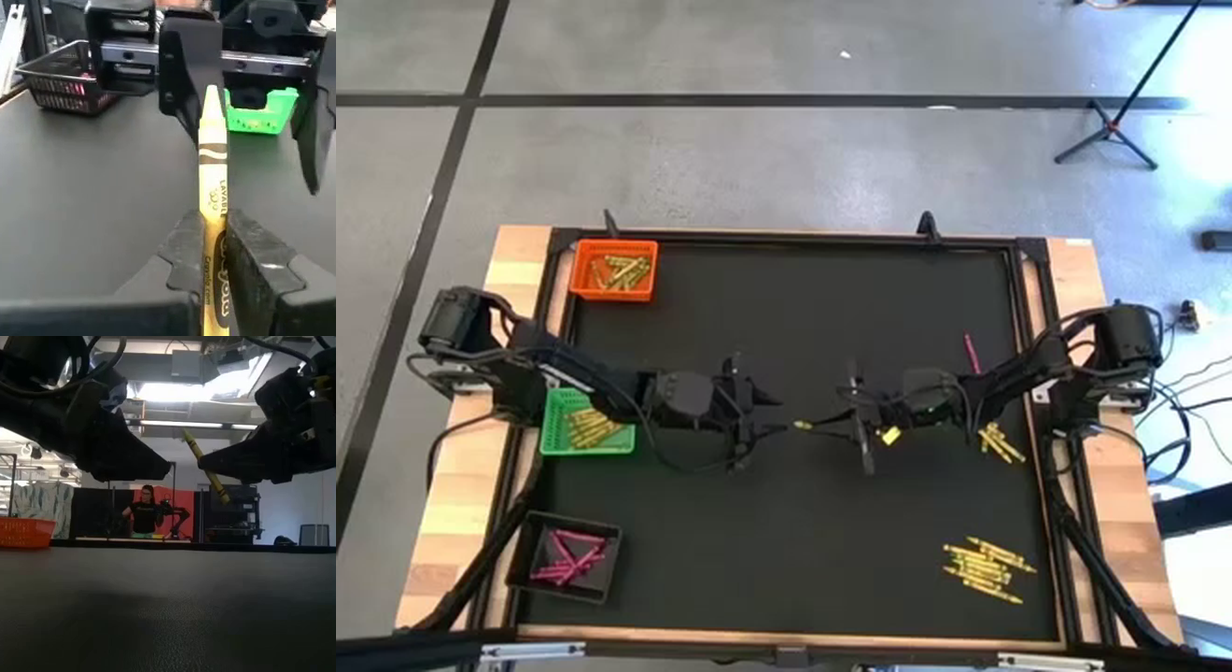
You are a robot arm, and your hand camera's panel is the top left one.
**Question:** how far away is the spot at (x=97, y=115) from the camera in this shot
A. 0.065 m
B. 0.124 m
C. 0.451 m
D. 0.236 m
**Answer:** C.

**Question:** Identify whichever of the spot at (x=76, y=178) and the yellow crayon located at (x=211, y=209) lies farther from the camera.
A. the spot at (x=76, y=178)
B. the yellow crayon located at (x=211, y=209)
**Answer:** A.

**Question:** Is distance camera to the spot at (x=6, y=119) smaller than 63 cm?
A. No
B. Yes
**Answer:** B.

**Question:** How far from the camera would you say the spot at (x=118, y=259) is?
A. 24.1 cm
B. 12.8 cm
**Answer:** A.

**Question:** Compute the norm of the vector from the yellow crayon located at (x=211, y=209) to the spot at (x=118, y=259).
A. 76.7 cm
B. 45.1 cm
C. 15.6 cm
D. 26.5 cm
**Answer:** C.

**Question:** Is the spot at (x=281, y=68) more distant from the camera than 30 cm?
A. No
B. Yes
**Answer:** A.

